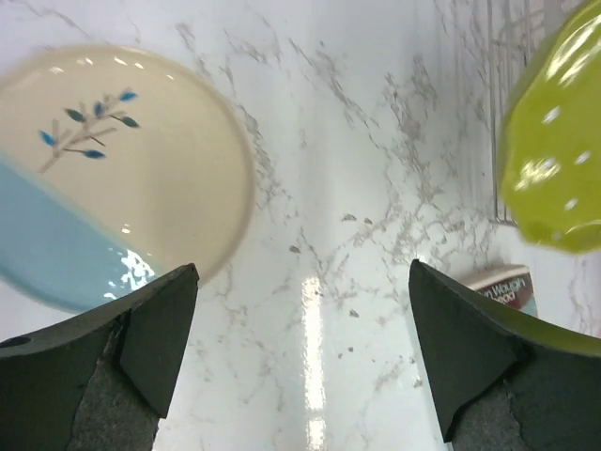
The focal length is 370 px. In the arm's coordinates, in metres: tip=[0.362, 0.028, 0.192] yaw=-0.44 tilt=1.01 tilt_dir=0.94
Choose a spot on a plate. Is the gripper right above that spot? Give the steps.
Plate: at (126, 157)
Going straight down, the gripper lands at: (244, 268)
Error right in the picture ≈ -0.097 m
Error up in the picture ≈ 0.088 m
Picture right, in the arm's axes = (cos(yaw), sin(yaw)) = (cos(-0.44), sin(-0.44)) = (0.905, -0.426)
Picture up, in the arm's axes = (-sin(yaw), cos(yaw)) = (0.426, 0.905)
Move = error right * picture right + error up * picture up = -0.097 * (0.905, -0.426) + 0.088 * (0.426, 0.905) = (-0.050, 0.121) m
Goal = tip + move = (0.362, 0.028) + (-0.050, 0.121) = (0.312, 0.149) m
Distance to move = sqrt((-0.050)^2 + 0.121^2) = 0.131 m
Lined up (within 0.02 m)? 0.131 >= 0.02, so no
